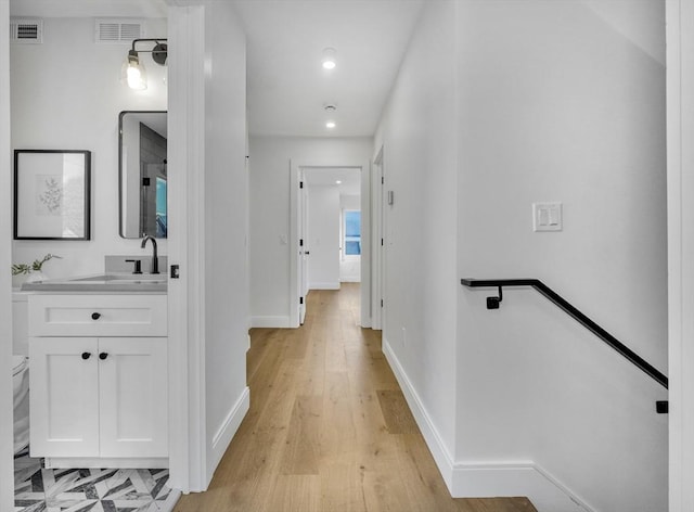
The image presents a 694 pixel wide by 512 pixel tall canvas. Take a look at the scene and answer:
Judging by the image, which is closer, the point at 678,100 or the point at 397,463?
the point at 678,100

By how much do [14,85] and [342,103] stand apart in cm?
232

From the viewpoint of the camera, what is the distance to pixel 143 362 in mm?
1614

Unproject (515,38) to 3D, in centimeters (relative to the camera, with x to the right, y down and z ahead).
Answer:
(68, -87, 148)

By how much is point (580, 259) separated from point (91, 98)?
2711mm

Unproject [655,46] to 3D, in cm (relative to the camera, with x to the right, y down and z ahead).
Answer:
(122, -83, 146)

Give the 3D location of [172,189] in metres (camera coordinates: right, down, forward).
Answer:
(-0.71, -0.27, 1.50)

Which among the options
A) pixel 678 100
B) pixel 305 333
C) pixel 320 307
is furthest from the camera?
pixel 320 307

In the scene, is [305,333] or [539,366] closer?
[539,366]

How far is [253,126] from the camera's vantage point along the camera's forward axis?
13.5ft

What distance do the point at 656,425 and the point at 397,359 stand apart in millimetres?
1590

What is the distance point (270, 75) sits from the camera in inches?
113

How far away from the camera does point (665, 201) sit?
4.85 ft

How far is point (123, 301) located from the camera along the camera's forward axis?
1.61 m

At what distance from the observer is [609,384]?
150cm

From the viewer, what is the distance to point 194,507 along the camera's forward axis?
4.69 feet

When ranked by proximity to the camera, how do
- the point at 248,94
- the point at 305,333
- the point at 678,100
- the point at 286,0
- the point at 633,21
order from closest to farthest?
1. the point at 678,100
2. the point at 633,21
3. the point at 286,0
4. the point at 248,94
5. the point at 305,333

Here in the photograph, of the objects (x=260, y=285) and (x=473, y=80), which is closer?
(x=473, y=80)

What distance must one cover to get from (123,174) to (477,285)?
2082mm

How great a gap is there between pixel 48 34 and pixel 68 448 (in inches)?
89.8

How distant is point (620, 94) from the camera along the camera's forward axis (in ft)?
4.86

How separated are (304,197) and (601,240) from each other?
3.80 metres

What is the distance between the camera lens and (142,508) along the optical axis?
4.74 ft
